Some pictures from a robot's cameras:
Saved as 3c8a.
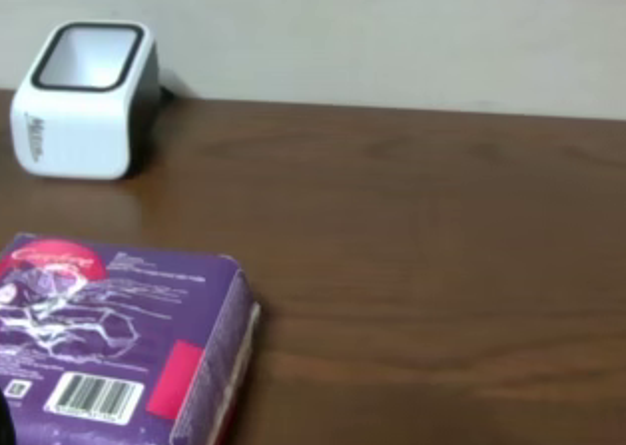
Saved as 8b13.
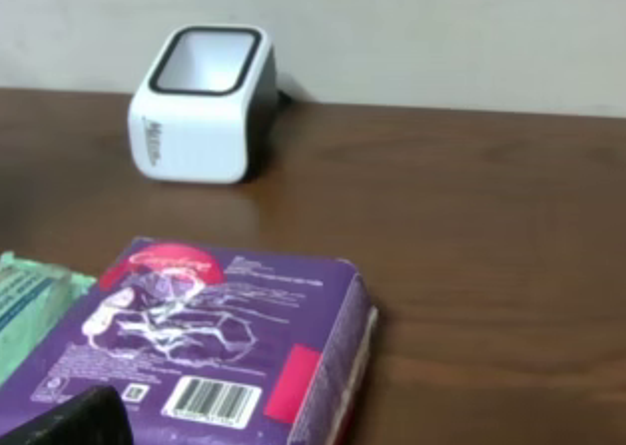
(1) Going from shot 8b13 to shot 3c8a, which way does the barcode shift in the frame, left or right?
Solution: Left
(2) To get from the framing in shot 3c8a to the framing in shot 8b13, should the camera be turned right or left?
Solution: Left
